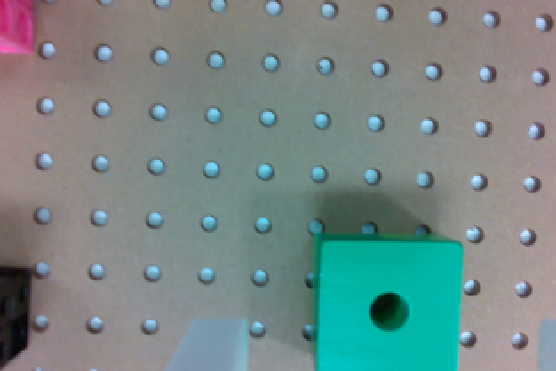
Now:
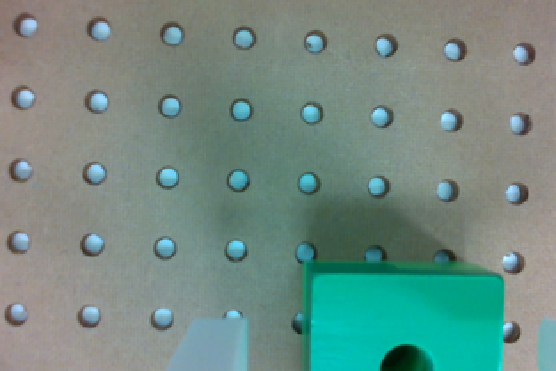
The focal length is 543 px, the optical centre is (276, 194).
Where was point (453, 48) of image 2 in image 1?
[432, 70]
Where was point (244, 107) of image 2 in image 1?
[270, 115]
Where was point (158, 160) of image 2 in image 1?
[204, 156]
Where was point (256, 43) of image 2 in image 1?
[280, 67]
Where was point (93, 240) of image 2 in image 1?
[154, 216]
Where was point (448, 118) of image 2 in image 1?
[427, 124]
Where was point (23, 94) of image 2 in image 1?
[101, 106]
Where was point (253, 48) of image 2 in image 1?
[277, 71]
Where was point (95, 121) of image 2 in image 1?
[156, 127]
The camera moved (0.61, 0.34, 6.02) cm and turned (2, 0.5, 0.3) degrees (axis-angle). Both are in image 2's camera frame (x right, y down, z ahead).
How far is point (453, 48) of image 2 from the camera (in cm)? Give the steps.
Same point in image 1: (432, 70)
Lens distortion: small
With the camera's turn undone = (432, 70) rotated by (-2, -0.5, -0.3) degrees = (425, 89)
Parallax in y = 89 - 48 = 41 px
Pixels from centre = 89 - 194 = -105 px
Depth = (focal length * move down - pixels from centre * move ahead) / parallax = (543 * 0.34 - (-105) * 6.02) / 41 = (184.62 - (-632.1)) / 41 = 816.72 / 41 = 19.9 cm
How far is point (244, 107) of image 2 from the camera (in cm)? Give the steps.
Same point in image 1: (270, 115)
Lens distortion: small
With the camera's turn undone = (270, 115) rotated by (-2, -0.5, -0.3) degrees = (265, 134)
Parallax in y = 134 - 107 = 27 px
Pixels from centre = 134 - 194 = -60 px
Depth = (focal length * move down - pixels from centre * move ahead) / parallax = (543 * 0.34 - (-60) * 6.02) / 27 = (184.62 - (-361.2)) / 27 = 545.82 / 27 = 20.2 cm
